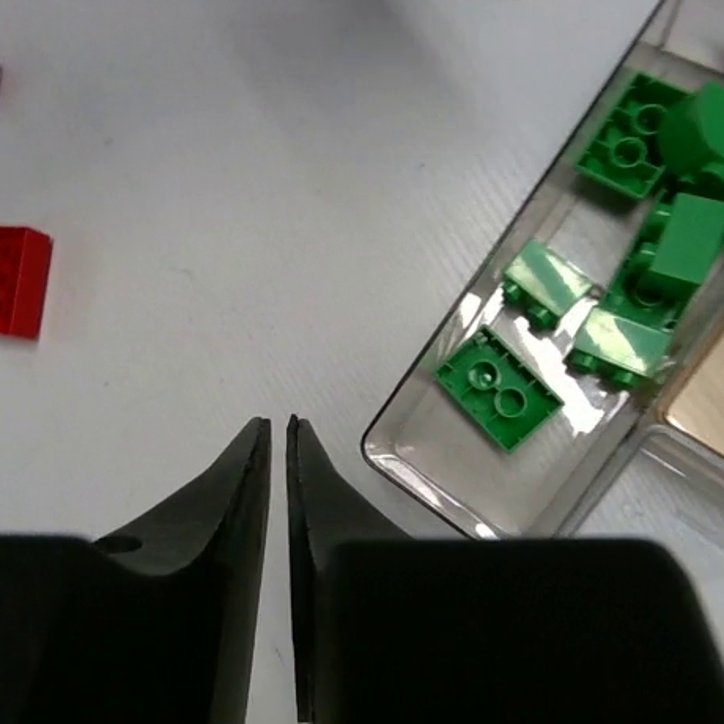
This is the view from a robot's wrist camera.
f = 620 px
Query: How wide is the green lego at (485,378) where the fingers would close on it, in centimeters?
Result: 3.2
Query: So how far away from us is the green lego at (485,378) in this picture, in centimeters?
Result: 26.9
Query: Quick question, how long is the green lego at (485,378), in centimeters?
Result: 4.7
